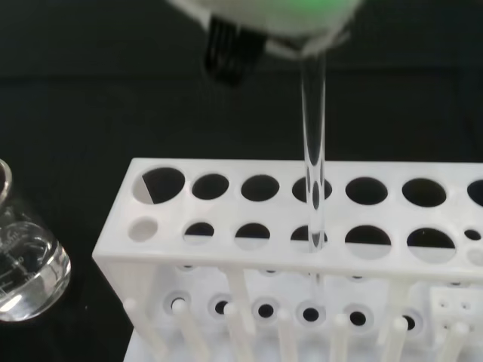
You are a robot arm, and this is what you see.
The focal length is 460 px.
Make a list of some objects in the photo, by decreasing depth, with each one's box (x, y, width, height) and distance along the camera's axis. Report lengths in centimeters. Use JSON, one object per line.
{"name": "clear glass beaker", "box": [0, 159, 71, 162], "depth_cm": 30.2}
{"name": "white test tube rack", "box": [94, 159, 389, 203], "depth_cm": 22.7}

